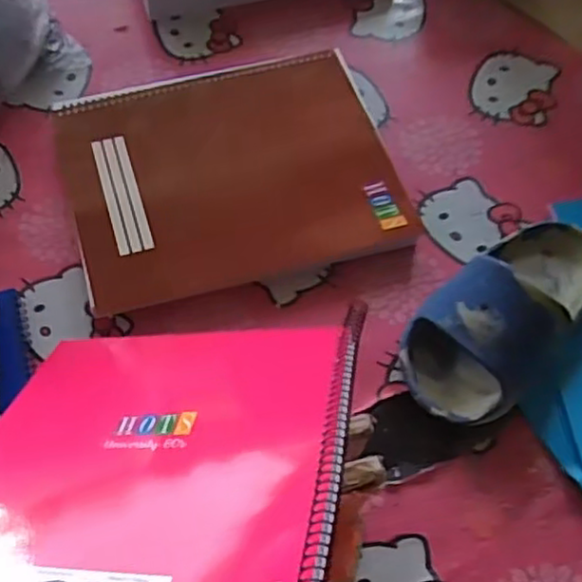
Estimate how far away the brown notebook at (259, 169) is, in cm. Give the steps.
Edges: (70, 216), (383, 143)
True size ≈ 25.8 cm
Apparent size = sqrt((383 - 70)^2 + (216 - 143)^2) = 321 px
Focal length ≈ 690 px
Distance = focal length * true size / apparent size = 690 * 25.8 / 321 = 55.5 cm
